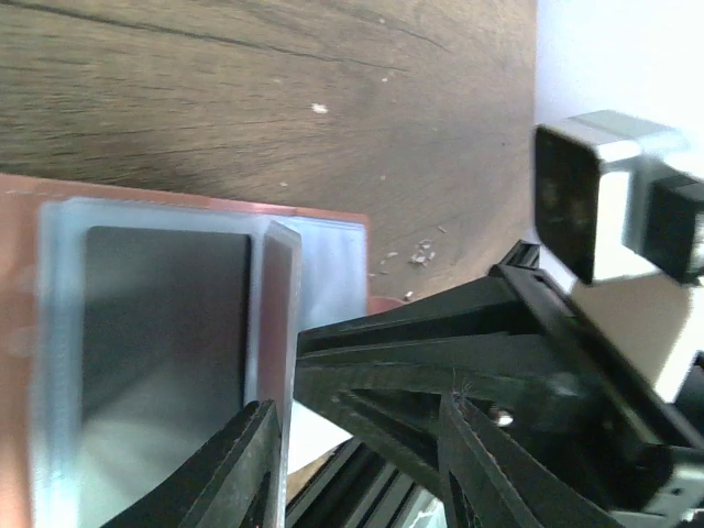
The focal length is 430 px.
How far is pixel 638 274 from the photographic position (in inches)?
4.64

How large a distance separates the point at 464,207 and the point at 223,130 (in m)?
0.249

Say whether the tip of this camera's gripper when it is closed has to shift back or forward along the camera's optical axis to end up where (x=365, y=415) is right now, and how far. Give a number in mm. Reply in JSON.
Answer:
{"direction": "forward", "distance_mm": 45}

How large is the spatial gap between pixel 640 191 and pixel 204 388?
12.8 centimetres

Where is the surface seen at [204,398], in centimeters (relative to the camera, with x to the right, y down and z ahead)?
(-4.4, 3.8, 12.4)

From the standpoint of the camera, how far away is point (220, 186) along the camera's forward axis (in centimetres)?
13.7

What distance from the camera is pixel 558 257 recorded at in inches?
5.53

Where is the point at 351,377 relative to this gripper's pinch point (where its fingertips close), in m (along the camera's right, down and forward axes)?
(-0.002, -0.001, 0.036)

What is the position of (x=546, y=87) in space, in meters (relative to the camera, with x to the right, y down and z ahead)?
(0.260, -0.247, 0.586)

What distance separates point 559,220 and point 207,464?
119 mm

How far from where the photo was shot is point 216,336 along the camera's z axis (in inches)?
4.95

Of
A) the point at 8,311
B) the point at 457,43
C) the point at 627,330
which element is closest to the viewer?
the point at 8,311

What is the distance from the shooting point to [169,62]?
11.9 cm

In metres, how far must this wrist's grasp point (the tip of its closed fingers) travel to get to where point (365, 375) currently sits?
0.035

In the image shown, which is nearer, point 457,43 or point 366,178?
point 366,178

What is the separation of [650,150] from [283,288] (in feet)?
0.336

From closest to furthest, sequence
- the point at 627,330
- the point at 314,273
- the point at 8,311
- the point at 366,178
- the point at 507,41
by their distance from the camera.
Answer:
the point at 8,311, the point at 627,330, the point at 314,273, the point at 366,178, the point at 507,41

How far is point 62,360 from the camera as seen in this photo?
9.2 centimetres

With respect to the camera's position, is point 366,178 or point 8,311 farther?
point 366,178

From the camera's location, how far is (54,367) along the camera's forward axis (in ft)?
0.299

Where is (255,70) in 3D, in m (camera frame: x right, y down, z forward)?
(-0.034, -0.067, 0.146)

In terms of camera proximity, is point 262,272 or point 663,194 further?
point 262,272

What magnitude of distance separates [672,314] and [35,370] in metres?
0.156

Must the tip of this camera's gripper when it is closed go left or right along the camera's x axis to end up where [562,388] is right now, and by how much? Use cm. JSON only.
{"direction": "right", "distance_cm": 5.5}

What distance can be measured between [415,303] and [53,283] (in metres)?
0.107

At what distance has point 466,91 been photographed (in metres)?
0.331

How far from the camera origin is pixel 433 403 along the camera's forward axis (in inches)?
6.29
